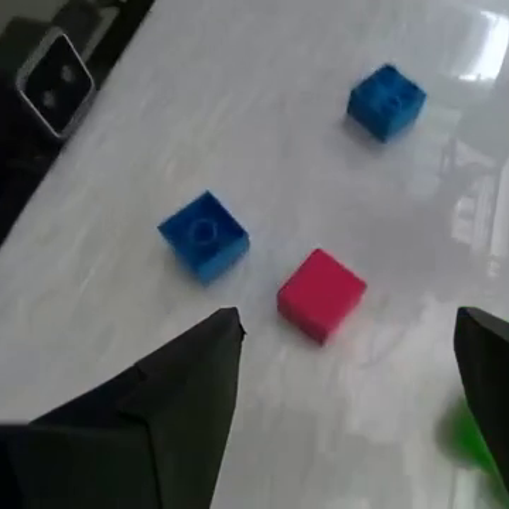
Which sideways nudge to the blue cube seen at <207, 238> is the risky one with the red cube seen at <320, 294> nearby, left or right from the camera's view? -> right
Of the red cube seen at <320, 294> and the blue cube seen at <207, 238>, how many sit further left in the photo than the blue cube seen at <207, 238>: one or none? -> none
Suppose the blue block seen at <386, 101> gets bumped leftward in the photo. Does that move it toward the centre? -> yes
